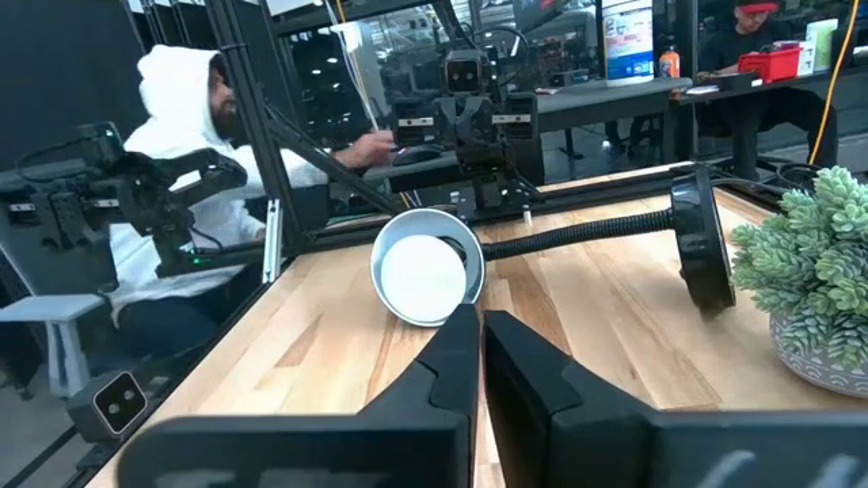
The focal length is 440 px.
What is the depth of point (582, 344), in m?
0.394
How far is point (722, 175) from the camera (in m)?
0.714
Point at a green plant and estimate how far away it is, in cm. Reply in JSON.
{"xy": [800, 259], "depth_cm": 26.7}
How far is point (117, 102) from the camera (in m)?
2.035
